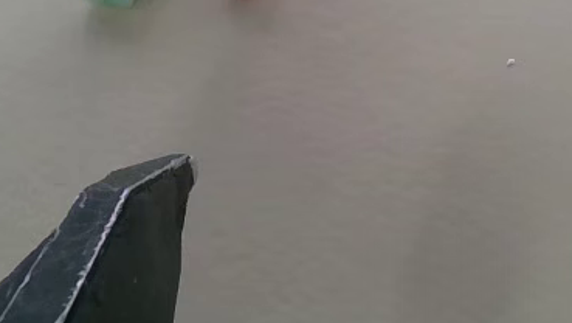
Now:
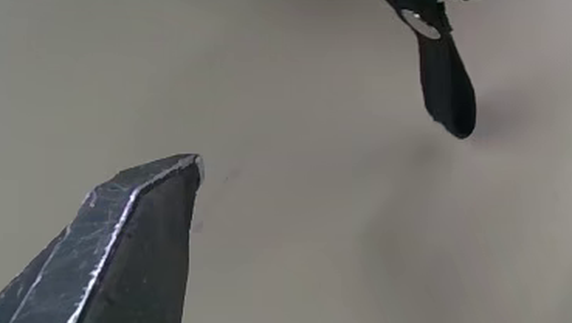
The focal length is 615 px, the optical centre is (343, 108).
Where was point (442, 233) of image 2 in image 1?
out of view
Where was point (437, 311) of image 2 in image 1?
out of view
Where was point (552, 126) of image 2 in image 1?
out of view
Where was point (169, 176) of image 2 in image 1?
on the gripper
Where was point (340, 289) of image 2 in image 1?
out of view
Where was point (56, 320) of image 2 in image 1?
on the gripper
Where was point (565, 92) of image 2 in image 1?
out of view
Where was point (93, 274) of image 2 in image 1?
on the gripper
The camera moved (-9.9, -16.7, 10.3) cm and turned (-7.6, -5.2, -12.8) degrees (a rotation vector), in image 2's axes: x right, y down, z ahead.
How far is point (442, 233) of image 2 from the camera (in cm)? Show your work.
Match in image 1: out of view, so can't triangulate
Depth by eye ≈ 14.1 cm
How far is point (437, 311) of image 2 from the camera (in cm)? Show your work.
Match in image 1: out of view, so can't triangulate
Depth by eye ≈ 13.3 cm
